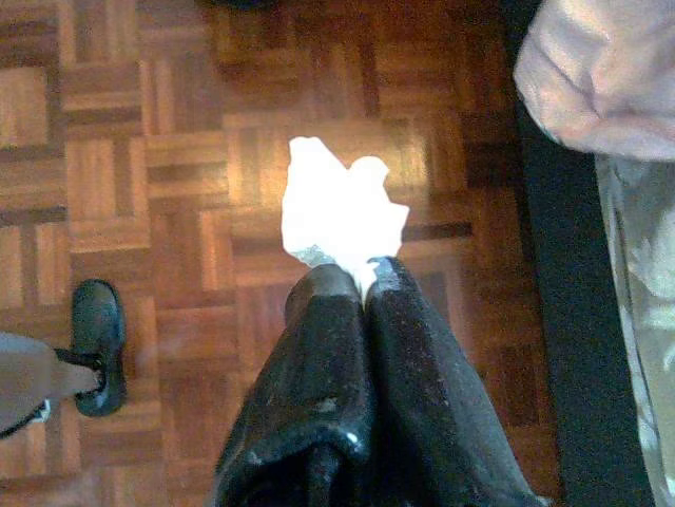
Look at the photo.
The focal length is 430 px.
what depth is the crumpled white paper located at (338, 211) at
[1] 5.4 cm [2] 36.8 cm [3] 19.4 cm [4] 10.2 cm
4
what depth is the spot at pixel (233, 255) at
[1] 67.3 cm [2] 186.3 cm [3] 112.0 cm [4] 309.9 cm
1
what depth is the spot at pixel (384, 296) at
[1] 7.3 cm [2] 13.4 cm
1
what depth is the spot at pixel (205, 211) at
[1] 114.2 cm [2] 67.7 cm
2
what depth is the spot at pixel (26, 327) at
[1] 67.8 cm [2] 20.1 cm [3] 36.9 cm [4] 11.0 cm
1
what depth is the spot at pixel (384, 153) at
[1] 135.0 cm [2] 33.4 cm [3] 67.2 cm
3
